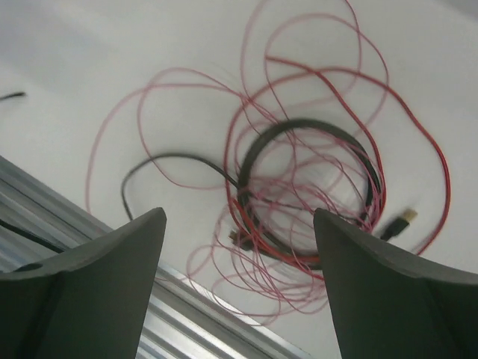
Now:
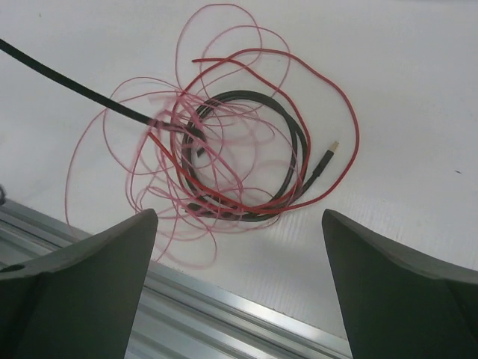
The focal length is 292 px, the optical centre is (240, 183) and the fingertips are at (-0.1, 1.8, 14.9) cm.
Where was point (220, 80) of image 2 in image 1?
[299, 96]
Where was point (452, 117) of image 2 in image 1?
out of view
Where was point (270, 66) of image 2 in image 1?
[362, 94]
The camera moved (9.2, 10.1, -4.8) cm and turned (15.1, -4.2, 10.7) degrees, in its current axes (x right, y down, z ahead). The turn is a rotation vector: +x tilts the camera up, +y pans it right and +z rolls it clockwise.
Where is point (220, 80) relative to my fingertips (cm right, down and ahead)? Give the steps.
In image 1: (299, 96)
Lens distortion: small
Corrected for the turn = (299, 96) rotated by (-15.1, 4.2, -10.7) degrees = (309, 163)
Shift in x = 309 - 220 = 89 px
Pixels from centre = 309 - 240 = 69 px
Depth = (focal length * move right - pixels from centre * move ahead) / shift = (292 * 9.2 - 69 * (-4.8)) / 89 = (2686.4 - (-331.2)) / 89 = 3017.6 / 89 = 33.9 cm
Right of the camera = (x - centre x) * depth / focal length = (220 - 240) * 33.9 / 292 = -2.3 cm
Down from the camera = (y - centre y) * depth / focal length = (80 - 183) * 33.9 / 292 = -12.0 cm
Offset = (right, down, depth) - fingertips = (-2.3, -12.0, 33.9) - (-0.1, 1.8, 14.9) = (-2.2, -13.8, 19.0) cm
If I closed now, would that point be between the fingertips? no
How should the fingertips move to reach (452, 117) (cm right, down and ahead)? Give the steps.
In image 1: out of view, so can't triangulate
Depth: about 27.5 cm
Right of the camera: about 20.3 cm
Down from the camera: about -6.3 cm
Offset = (right, down, depth) - fingertips = (20.3, -6.3, 27.5) - (-0.1, 1.8, 14.9) = (20.4, -8.1, 12.6) cm
If I closed now, would that point be between the fingertips? no
